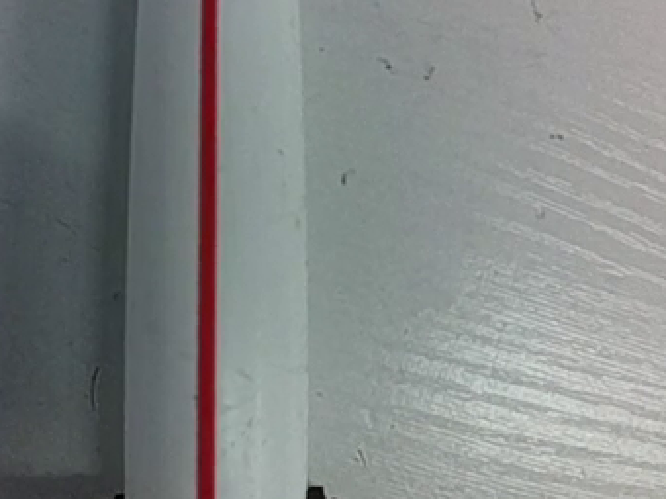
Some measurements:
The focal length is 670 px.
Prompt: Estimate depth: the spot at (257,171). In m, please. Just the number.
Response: 0.099

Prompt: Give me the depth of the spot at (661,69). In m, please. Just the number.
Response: 0.117

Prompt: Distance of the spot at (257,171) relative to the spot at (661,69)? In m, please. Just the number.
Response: 0.081

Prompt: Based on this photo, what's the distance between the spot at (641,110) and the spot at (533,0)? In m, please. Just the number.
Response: 0.029

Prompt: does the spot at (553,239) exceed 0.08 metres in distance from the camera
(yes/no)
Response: yes

